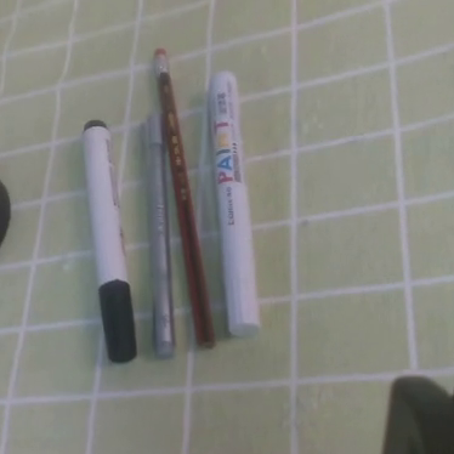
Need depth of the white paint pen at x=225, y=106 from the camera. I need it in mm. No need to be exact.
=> 374
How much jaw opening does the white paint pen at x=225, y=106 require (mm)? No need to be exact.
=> 14
